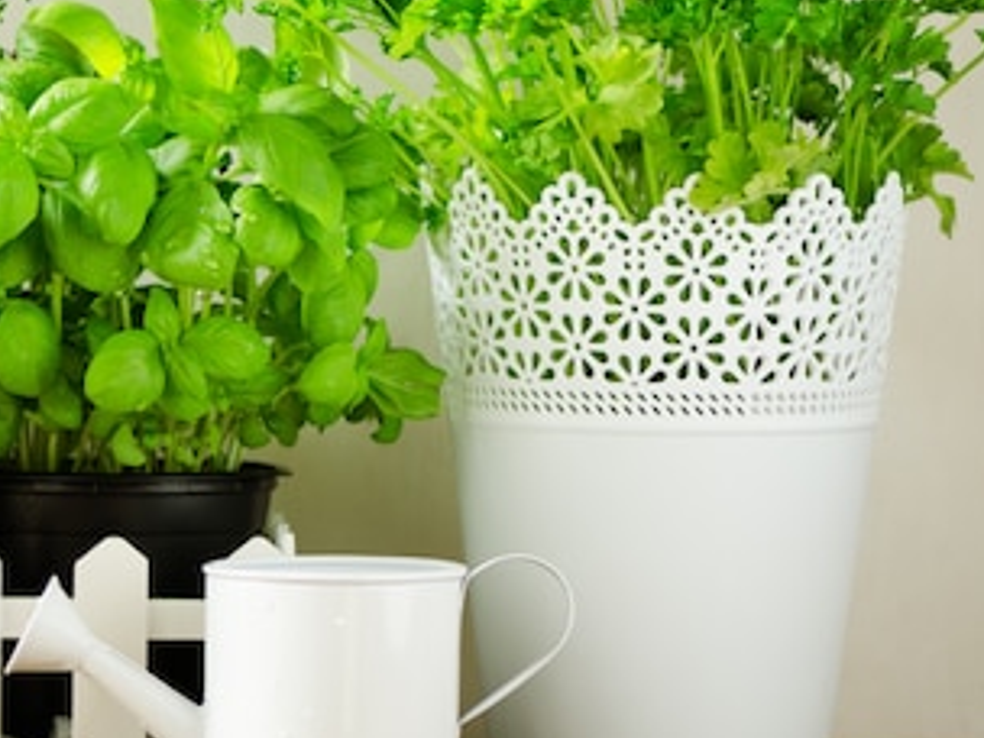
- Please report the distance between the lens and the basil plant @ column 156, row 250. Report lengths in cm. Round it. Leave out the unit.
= 114
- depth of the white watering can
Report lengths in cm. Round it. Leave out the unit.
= 109
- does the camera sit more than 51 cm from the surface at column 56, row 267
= yes
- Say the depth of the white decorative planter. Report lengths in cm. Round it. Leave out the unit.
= 117
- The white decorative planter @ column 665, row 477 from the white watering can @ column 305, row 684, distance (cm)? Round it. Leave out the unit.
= 14
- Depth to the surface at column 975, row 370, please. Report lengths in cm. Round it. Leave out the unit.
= 133
